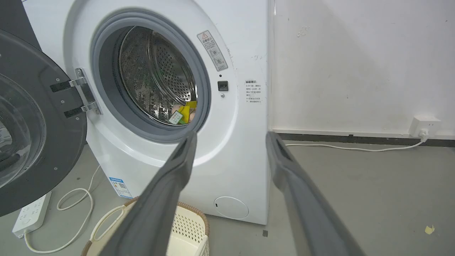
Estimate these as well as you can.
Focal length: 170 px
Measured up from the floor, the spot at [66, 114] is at 44.4 centimeters.
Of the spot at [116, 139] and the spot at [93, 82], the spot at [116, 139] is lower.
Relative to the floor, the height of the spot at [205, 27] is 59.7 centimeters.
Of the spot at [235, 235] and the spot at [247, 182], the spot at [247, 182] is higher.
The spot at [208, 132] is 36.2 centimeters above the floor.
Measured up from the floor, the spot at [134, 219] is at 53.8 centimeters.
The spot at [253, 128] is 38.9 centimeters above the floor.
